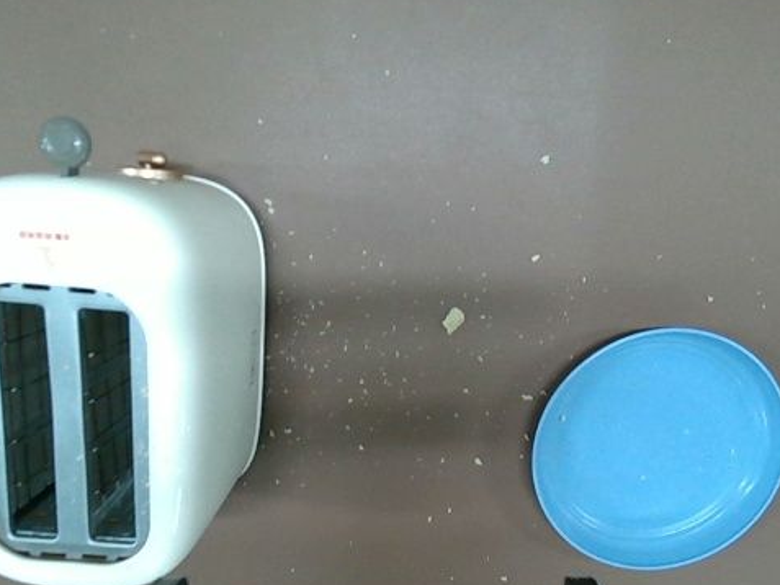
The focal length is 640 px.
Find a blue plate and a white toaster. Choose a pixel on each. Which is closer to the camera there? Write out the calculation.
Blue plate: at (663, 443), depth ≈ 49.7 cm
White toaster: at (98, 299), depth ≈ 30.6 cm
Compare the depths: 30.6 < 49.7
Answer: white toaster
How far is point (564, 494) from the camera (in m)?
0.50
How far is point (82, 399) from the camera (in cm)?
32.0
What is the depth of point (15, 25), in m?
0.42
